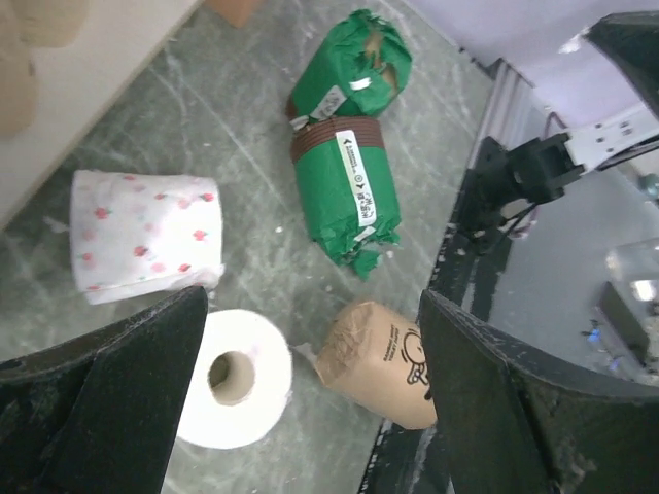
1. Which thirds line would the labelled tan roll @ (x=16, y=69) have to cross the centre of the frame to reach: right or left?
right
2. Listing them right to left as the camera sees them, which should I name first, the labelled tan roll @ (x=16, y=69) or the plain white roll @ (x=243, y=357)?
the plain white roll
3. Which edge should a side-to-side scan start from, left or right, if the printed tan roll @ (x=372, y=359) is meant to come after the plain white roll @ (x=243, y=357)?
left
